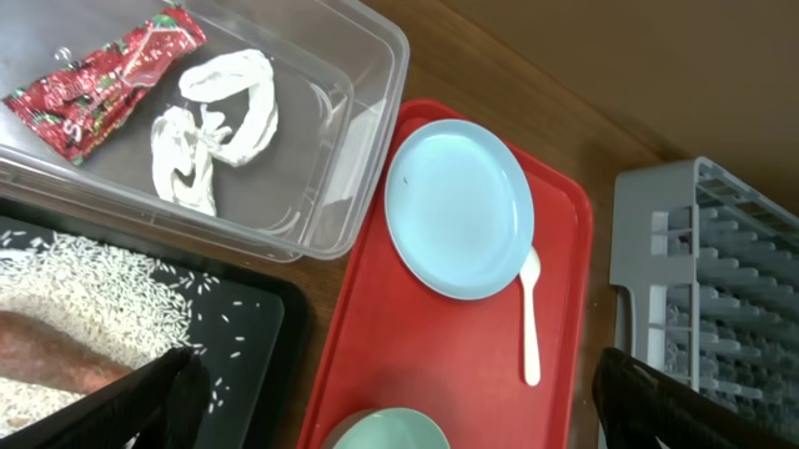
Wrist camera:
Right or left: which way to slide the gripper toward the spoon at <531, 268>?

Right.

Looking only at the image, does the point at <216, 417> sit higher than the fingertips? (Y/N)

N.

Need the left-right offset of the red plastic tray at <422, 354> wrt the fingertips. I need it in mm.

Right 22mm.

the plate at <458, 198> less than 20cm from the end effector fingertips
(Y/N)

N.

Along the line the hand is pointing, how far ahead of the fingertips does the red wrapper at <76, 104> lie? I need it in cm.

21.2cm.

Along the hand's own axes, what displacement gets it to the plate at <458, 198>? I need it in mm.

Right 62mm, down 91mm and forward 327mm.

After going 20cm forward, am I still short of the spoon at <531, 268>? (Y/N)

Y.

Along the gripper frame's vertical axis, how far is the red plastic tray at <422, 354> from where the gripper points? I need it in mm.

Down 208mm.

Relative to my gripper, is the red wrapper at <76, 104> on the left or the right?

Left.

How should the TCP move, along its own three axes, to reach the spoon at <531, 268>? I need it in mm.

Right 149mm, down 174mm and forward 321mm.

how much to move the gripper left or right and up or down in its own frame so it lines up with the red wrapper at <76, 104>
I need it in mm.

Left 221mm and up 27mm.

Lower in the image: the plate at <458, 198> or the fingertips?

The fingertips.

